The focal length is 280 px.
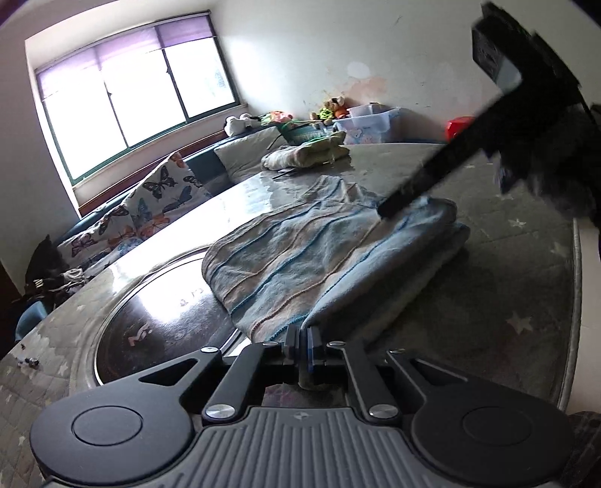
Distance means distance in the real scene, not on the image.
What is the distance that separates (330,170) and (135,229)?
1.599 m

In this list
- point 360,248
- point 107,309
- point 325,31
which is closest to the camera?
point 360,248

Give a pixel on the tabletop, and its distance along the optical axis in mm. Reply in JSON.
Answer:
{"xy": [507, 285], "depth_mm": 170}

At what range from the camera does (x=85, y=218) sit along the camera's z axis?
1.532 metres

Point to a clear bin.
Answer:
(366, 122)

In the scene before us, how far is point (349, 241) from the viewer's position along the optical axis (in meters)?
0.230

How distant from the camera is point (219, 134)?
2.306 m

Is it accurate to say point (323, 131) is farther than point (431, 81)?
Yes

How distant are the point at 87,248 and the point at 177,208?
700 millimetres

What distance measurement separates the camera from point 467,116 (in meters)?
1.342

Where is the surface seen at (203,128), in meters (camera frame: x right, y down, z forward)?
(-1.047, -1.425, 2.547)

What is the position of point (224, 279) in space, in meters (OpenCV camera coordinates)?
(-0.073, 0.015, 0.251)

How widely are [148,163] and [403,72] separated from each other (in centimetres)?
232.9

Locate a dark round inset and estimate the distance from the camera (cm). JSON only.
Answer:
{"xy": [165, 315], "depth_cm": 28.0}

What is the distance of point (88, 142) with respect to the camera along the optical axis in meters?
1.904

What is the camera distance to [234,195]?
587 mm

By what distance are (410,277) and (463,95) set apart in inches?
69.69

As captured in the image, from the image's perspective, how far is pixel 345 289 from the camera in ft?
0.495

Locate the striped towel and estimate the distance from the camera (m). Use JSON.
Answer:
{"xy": [300, 255], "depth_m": 0.238}

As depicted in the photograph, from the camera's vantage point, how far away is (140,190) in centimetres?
162.6

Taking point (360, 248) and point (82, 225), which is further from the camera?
point (82, 225)
